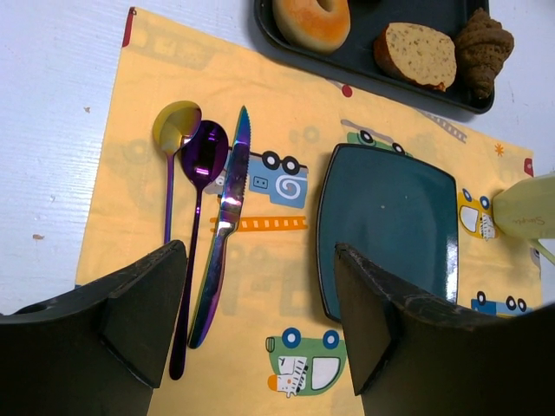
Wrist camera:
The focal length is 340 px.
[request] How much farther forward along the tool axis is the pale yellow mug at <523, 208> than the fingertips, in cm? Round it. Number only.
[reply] 18
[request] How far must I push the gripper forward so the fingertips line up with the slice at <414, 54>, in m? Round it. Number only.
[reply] 0.31
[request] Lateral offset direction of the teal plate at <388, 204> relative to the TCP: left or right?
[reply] right
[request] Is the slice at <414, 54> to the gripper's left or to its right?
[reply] right
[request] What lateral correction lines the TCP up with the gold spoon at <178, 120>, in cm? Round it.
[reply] left: 7
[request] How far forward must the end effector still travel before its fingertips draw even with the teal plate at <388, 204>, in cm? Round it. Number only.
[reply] 15
